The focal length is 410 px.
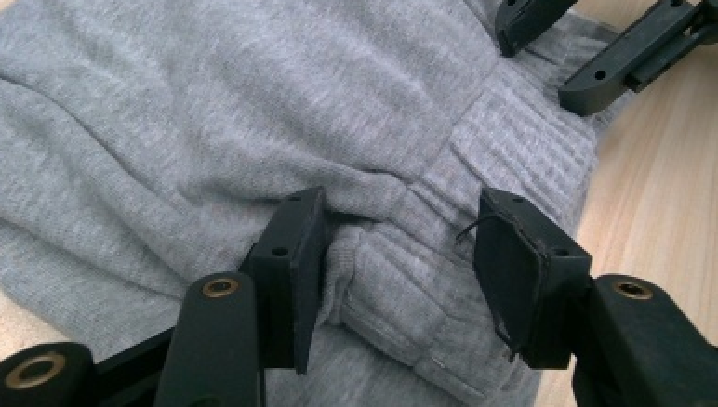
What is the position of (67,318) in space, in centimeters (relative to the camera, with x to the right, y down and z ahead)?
(-6.1, 2.4, 8.6)

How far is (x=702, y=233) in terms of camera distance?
156 mm

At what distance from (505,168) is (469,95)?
0.087 feet

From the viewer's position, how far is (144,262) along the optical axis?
0.09m

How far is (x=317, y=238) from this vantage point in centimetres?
8.4

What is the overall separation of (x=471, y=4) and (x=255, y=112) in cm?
9.5

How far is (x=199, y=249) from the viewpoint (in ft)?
0.28

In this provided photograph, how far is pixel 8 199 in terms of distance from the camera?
0.09m

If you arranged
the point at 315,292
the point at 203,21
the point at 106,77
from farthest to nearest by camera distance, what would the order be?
the point at 203,21, the point at 106,77, the point at 315,292

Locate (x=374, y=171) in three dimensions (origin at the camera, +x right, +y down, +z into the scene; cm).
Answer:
(0.4, -0.7, 9.5)

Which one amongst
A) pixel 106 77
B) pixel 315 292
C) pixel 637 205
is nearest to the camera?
pixel 315 292

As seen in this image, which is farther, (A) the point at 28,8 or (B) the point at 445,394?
(A) the point at 28,8

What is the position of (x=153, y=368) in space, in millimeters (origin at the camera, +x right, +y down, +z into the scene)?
(-32, 26, 64)

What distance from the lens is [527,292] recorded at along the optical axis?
2.87 inches

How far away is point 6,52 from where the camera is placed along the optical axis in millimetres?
108

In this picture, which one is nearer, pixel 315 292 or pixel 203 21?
pixel 315 292

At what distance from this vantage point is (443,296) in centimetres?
8.8

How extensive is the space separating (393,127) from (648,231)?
118 mm

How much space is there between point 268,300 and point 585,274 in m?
0.06

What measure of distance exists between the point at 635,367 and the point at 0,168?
121 millimetres

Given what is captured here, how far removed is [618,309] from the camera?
2.35 inches

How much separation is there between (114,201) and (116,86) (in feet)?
0.11
